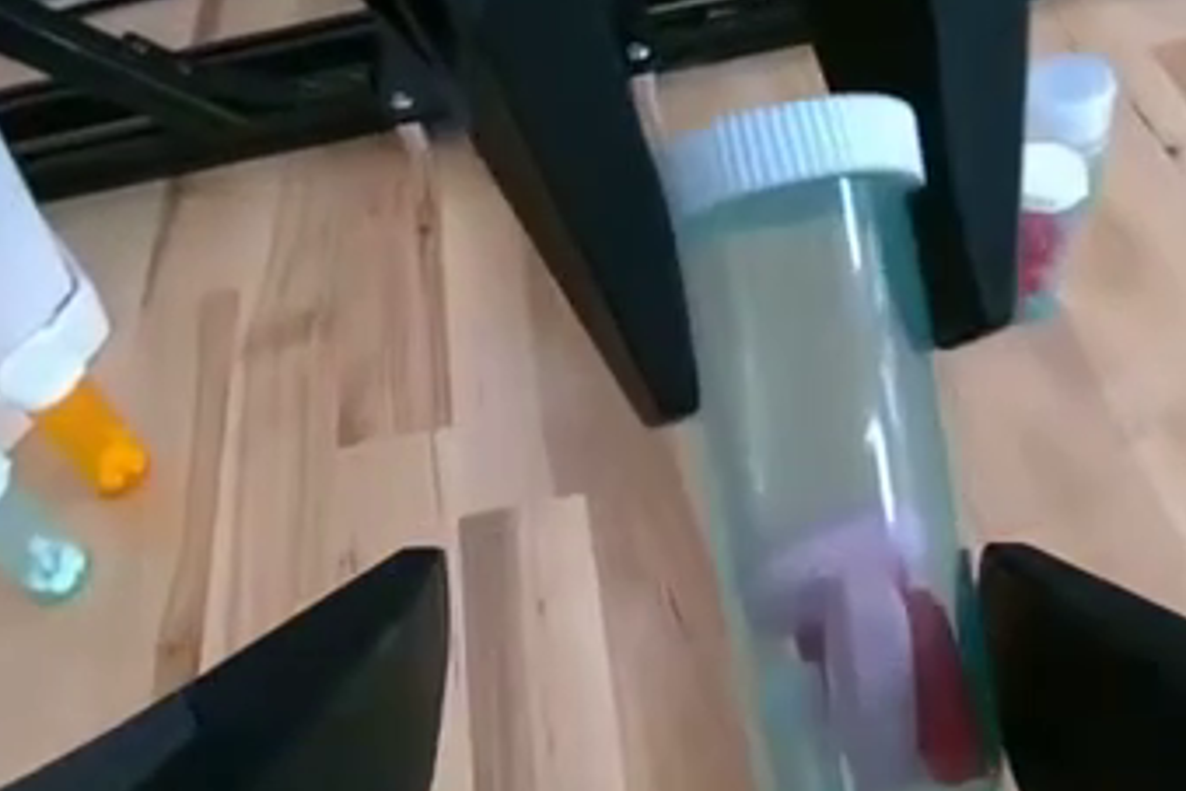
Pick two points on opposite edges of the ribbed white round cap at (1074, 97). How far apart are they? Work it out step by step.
Actual size ≈ 3.2 cm
Edge pixels: (1074, 54), (1074, 145)
Apparent size = 145 − 54 = 91 px
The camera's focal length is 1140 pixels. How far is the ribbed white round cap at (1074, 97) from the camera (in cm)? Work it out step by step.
Distance from the camera = focal length × actual size ÷ apparent size = 1140 × 3.2 ÷ 91 = 40.1 cm
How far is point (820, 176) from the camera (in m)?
0.101
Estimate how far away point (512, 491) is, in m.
0.387
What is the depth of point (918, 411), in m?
0.101
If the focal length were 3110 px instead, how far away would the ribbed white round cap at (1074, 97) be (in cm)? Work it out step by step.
Distance from the camera = focal length × actual size ÷ apparent size = 3110 × 3.2 ÷ 91 = 109.4 cm
